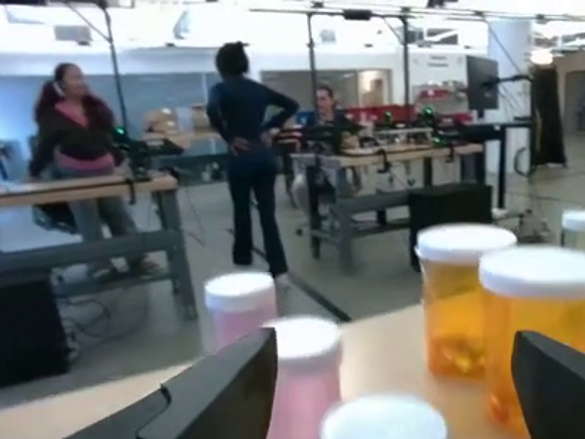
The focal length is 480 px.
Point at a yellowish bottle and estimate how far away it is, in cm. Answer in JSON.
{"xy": [454, 244], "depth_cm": 21.9}
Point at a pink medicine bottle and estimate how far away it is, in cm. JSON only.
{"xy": [306, 334], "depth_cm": 14.7}
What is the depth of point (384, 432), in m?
0.10
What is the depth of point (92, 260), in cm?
244.9
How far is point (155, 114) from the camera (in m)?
4.01
